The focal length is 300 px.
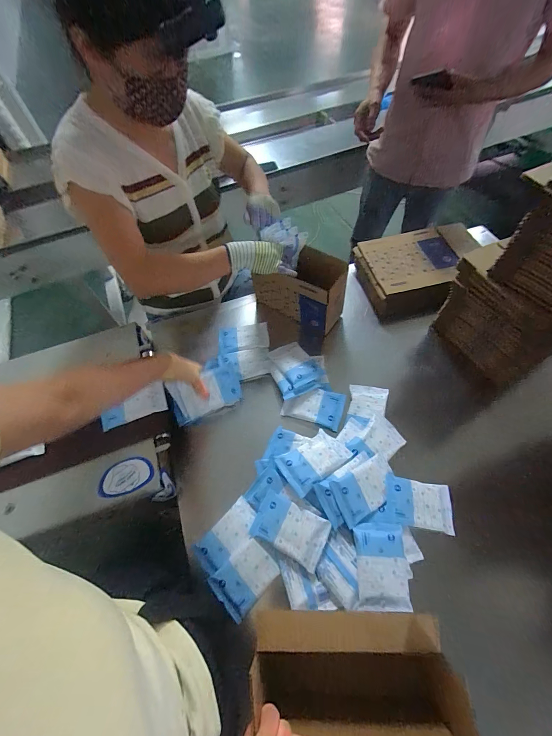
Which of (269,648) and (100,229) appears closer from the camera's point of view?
(269,648)

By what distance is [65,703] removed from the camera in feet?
0.489

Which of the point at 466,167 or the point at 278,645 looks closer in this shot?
the point at 278,645

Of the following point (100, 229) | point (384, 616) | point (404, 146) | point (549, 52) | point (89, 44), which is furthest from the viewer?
point (404, 146)

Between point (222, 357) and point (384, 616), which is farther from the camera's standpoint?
point (222, 357)

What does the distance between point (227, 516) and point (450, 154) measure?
1.321 m

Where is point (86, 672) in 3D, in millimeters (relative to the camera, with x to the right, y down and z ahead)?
(-105, 168, 165)

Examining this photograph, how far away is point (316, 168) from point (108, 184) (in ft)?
2.670

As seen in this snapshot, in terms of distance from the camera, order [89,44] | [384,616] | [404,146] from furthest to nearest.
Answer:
[404,146]
[89,44]
[384,616]

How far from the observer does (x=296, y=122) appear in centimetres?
121.5

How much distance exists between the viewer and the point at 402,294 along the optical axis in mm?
780

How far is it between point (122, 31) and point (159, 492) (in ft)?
2.430

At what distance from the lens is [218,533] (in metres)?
0.563

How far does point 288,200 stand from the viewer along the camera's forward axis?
4.073ft

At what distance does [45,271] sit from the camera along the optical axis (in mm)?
1056

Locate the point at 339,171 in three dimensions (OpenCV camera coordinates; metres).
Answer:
(0.242, -0.746, 1.130)

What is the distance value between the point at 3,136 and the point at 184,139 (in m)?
1.344

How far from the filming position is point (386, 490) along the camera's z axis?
569 millimetres

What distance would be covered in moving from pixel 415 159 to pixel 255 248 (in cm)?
89.2

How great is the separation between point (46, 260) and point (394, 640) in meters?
1.374

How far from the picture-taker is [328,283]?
2.115 feet

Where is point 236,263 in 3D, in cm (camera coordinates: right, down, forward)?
(-9.0, -23.8, 67.9)

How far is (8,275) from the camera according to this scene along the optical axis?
40.11 inches
